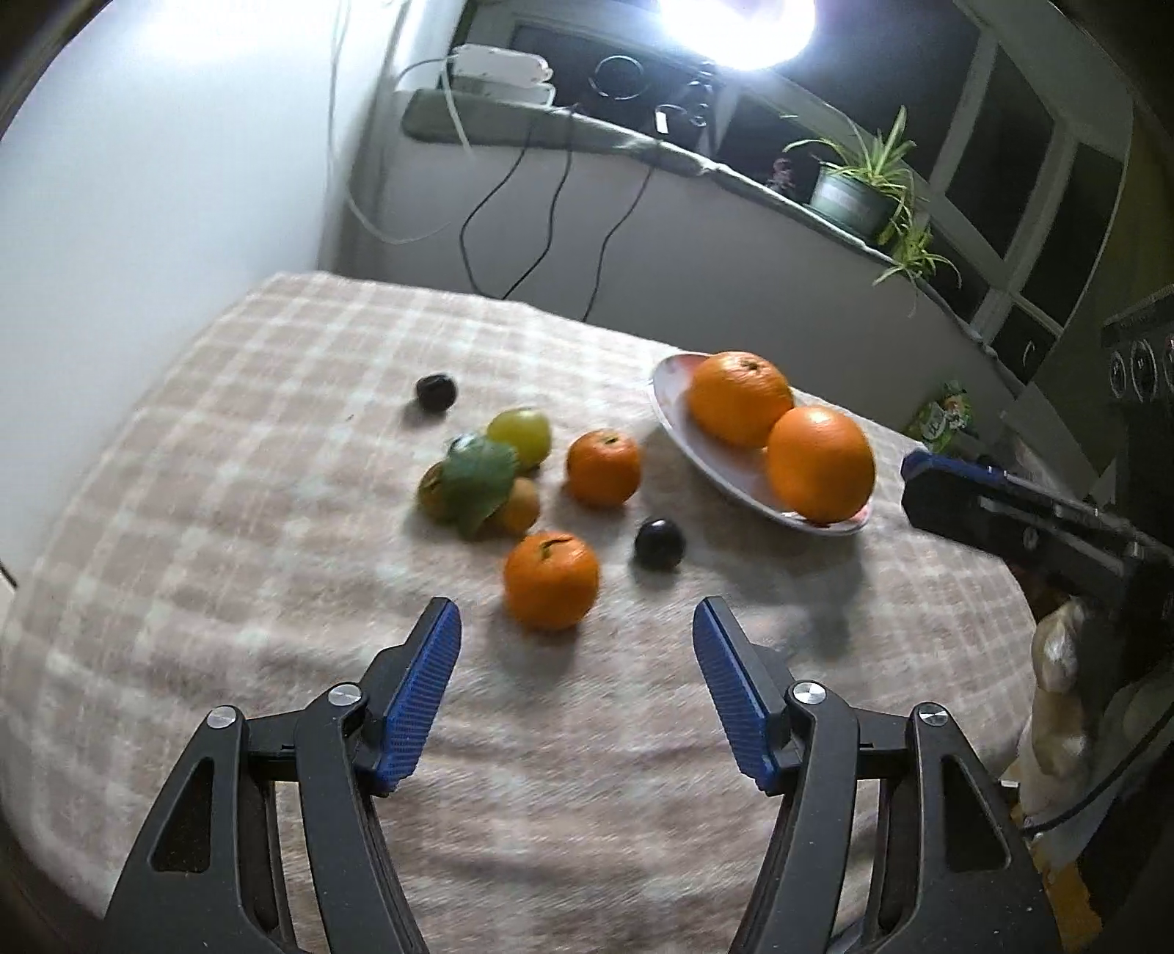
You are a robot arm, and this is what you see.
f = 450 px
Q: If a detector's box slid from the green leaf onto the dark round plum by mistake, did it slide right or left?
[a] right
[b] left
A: [a] right
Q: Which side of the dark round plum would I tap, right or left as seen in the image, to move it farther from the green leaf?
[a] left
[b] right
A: [a] left
